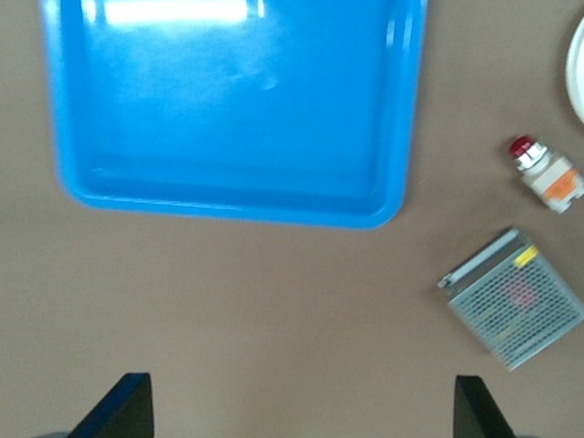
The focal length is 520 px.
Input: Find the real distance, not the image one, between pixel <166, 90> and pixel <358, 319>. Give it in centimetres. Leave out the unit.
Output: 31.2
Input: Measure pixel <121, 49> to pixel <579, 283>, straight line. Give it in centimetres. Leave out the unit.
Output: 52.5
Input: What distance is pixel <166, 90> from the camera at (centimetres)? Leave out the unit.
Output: 50.2
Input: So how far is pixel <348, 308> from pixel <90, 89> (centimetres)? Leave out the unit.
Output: 34.5
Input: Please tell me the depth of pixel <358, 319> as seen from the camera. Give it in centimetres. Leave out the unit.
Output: 56.8
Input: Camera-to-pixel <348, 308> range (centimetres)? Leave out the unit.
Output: 56.5
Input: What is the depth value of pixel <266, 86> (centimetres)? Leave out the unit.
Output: 49.2
